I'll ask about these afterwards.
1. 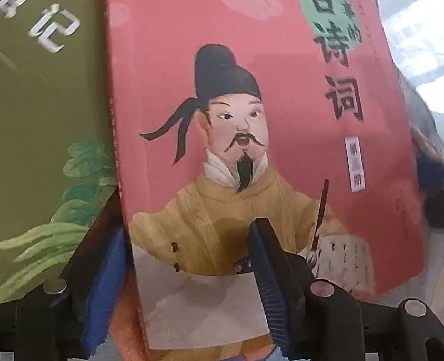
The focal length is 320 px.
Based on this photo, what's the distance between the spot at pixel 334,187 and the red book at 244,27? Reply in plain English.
The red book at 244,27 lies at a distance from the spot at pixel 334,187 of about 7.8 cm.

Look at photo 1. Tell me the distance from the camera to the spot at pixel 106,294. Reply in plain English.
The depth of the spot at pixel 106,294 is 8.1 cm.

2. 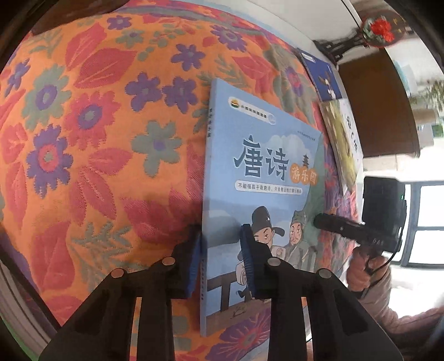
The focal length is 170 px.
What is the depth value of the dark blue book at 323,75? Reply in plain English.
The photo places the dark blue book at 323,75 at a depth of 25.3 cm.

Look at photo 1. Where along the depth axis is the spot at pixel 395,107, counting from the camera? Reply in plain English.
The photo places the spot at pixel 395,107 at a depth of 15.9 cm.

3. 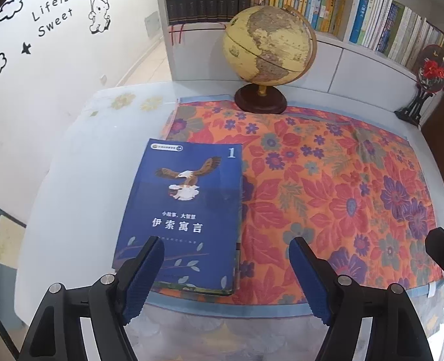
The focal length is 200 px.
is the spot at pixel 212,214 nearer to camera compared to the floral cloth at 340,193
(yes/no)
yes

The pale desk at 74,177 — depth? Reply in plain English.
The distance between the camera and the pale desk at 74,177 comes out to 38.9 cm.

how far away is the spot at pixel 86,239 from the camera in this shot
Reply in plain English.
The spot at pixel 86,239 lies at roughly 31.3 cm from the camera.

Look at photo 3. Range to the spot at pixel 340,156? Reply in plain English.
Looking through the camera, the spot at pixel 340,156 is about 39.3 cm away.

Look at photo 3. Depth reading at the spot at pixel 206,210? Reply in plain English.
The range from the camera to the spot at pixel 206,210 is 27.2 cm.

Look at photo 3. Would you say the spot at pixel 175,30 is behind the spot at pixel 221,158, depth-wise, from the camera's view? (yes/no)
yes

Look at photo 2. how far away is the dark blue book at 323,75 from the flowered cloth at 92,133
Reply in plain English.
The distance separating the flowered cloth at 92,133 and the dark blue book at 323,75 is roughly 39.5 cm.

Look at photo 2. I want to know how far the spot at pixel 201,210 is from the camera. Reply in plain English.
The distance between the lens and the spot at pixel 201,210 is 11.9 cm.

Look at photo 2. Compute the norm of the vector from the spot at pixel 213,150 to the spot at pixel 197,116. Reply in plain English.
Between the spot at pixel 213,150 and the spot at pixel 197,116, the distance is 2.8 cm.

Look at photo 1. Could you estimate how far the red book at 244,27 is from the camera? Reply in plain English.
The camera sees the red book at 244,27 at a depth of 12.2 cm.

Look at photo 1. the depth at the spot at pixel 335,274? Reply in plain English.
The distance between the camera and the spot at pixel 335,274 comes out to 13.7 cm.

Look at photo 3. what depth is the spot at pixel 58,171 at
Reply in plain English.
From the lens, the spot at pixel 58,171 is about 40.2 cm away.

